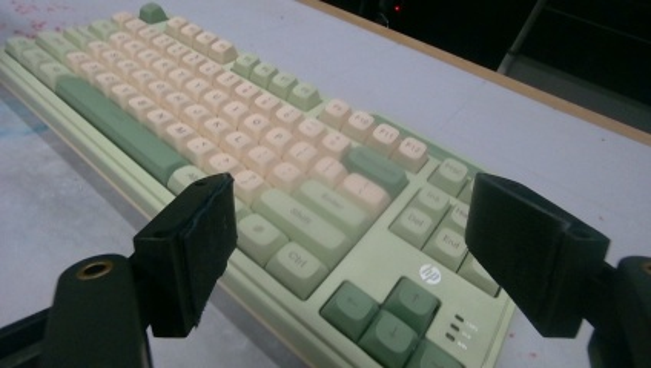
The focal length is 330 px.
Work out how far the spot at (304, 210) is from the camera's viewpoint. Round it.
16 cm
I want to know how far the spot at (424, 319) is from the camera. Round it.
13 cm
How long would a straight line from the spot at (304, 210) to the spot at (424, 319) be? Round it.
7 cm
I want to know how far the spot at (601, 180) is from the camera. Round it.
28 cm
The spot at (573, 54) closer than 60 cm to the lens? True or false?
false
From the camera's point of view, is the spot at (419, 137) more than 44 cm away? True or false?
false
